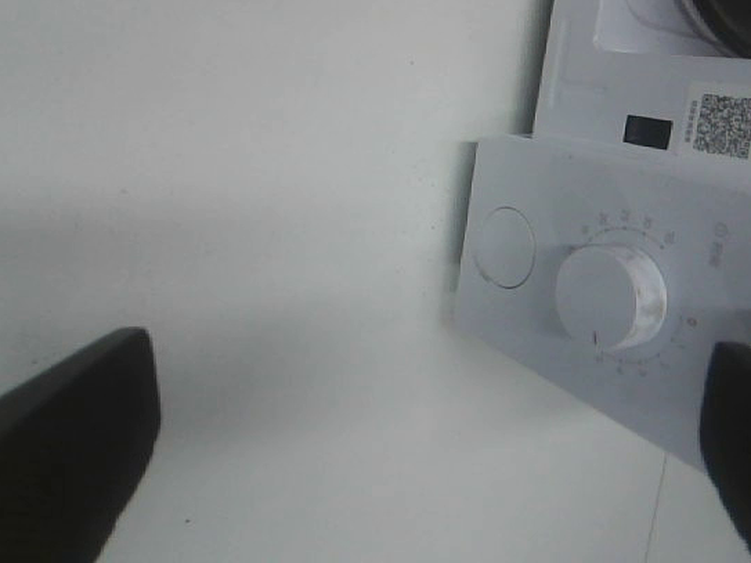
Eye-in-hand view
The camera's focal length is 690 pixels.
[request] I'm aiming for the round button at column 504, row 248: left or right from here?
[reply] right
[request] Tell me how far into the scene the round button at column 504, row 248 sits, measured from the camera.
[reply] 302 mm
